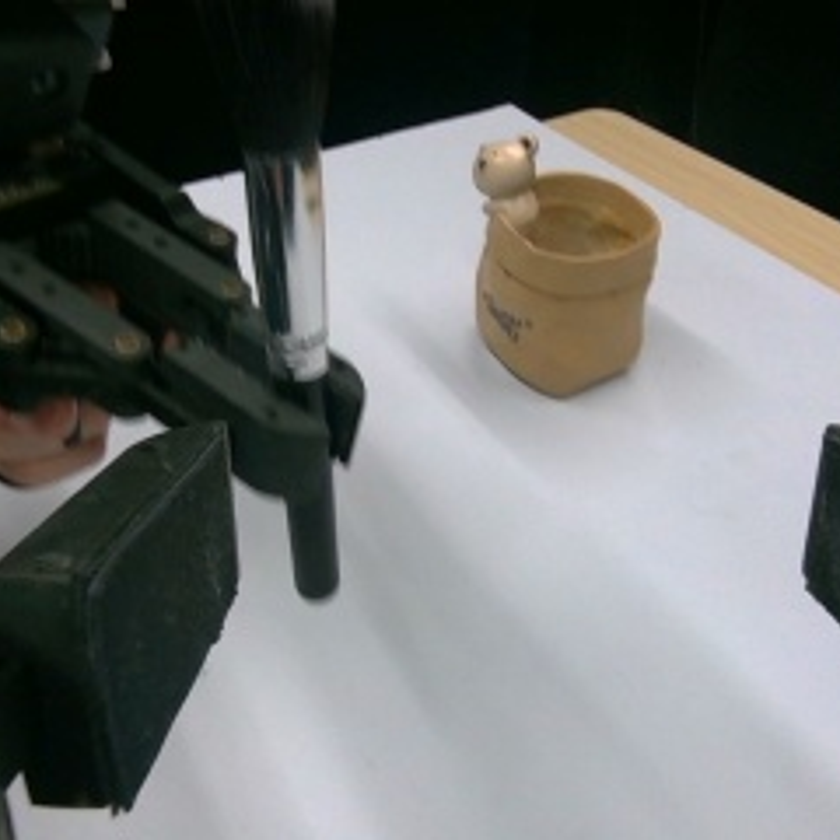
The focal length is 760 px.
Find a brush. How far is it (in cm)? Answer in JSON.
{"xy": [295, 299], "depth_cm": 14.7}
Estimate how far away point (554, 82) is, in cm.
134.8
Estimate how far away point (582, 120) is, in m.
0.626
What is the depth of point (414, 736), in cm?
23.7
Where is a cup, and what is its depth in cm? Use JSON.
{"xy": [565, 278], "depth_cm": 30.2}
